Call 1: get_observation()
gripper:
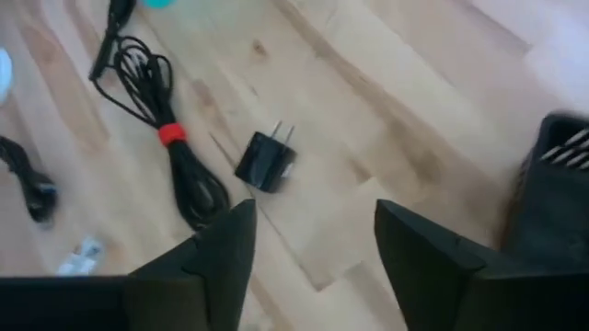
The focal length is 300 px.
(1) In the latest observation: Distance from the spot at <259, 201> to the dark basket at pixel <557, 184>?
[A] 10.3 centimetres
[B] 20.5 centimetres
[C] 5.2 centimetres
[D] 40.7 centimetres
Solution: [B] 20.5 centimetres
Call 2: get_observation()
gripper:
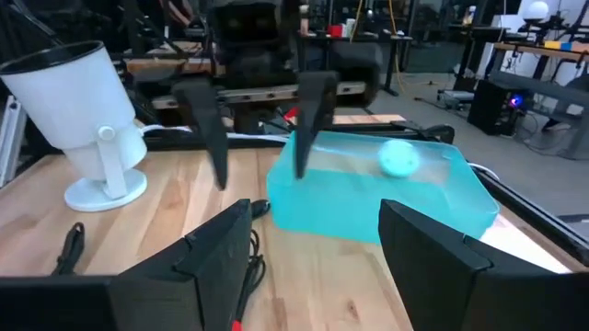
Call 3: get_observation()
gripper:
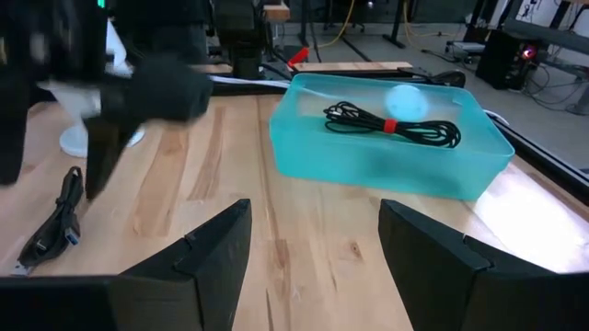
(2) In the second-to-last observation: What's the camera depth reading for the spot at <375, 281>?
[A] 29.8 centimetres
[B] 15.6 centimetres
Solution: [A] 29.8 centimetres
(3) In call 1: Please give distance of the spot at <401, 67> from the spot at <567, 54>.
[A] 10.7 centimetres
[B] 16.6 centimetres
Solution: [A] 10.7 centimetres
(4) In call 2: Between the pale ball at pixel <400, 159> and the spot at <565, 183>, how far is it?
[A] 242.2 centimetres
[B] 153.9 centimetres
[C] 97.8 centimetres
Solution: [A] 242.2 centimetres
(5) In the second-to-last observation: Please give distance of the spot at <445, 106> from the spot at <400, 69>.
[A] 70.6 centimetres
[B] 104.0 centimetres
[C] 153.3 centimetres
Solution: [B] 104.0 centimetres
